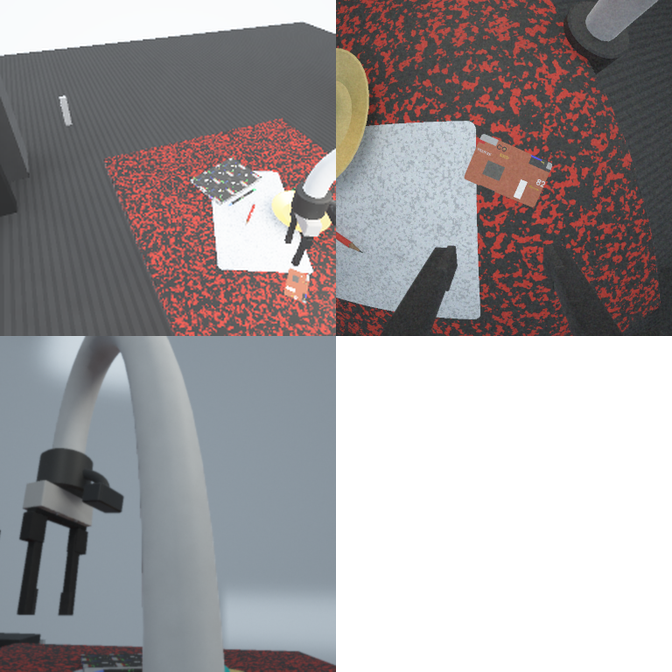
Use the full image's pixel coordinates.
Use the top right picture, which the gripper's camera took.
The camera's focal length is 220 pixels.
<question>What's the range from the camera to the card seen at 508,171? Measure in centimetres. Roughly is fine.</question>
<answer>24 cm.</answer>
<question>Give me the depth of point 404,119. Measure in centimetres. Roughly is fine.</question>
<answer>23 cm.</answer>
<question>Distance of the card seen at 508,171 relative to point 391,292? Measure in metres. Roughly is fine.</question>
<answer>0.23 m.</answer>
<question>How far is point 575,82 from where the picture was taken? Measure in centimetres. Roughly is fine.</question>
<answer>24 cm.</answer>
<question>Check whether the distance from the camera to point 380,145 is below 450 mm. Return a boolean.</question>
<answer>True</answer>
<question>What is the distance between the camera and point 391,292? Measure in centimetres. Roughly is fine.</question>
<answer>24 cm.</answer>
